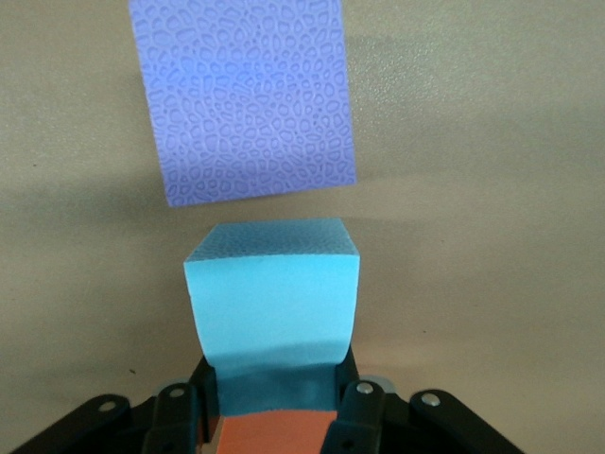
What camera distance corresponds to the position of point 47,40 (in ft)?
0.50

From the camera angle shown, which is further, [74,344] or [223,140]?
[74,344]

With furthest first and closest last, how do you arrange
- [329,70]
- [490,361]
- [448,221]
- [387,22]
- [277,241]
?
[490,361] > [448,221] > [387,22] > [277,241] > [329,70]

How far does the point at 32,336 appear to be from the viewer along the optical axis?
0.18 meters

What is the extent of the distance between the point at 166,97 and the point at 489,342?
0.19 metres

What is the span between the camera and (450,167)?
0.565 ft

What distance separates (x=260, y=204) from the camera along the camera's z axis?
17.2 cm

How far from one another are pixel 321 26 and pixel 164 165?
5.8cm

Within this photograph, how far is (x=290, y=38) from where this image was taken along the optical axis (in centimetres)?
9.7

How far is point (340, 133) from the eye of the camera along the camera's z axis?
10.3cm

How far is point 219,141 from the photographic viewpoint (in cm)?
10.3

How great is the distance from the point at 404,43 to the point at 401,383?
171 millimetres

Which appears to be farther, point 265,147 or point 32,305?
point 32,305

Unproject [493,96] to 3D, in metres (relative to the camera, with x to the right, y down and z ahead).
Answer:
(0.086, -0.060, 0.166)

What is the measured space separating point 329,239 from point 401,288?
72mm

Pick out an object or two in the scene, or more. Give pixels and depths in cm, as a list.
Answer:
- blue block (273, 297): 11.9 cm
- purple block (253, 100): 10.0 cm

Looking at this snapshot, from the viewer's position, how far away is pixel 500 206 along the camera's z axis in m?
0.18

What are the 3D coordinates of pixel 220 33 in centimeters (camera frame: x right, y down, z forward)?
(-2.2, -5.2, 9.6)
